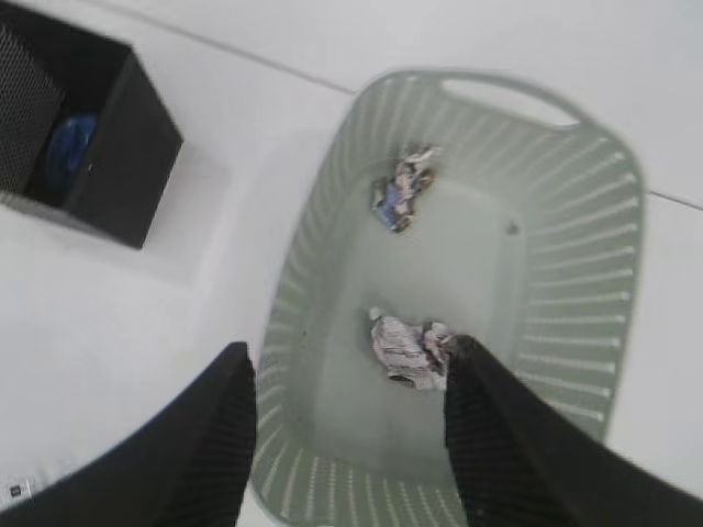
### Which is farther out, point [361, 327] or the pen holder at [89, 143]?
point [361, 327]

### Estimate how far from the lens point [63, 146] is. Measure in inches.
11.8 in

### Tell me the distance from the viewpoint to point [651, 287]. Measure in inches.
13.5 in

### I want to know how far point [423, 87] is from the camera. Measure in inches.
10.3 in

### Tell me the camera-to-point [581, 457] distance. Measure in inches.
2.9 in

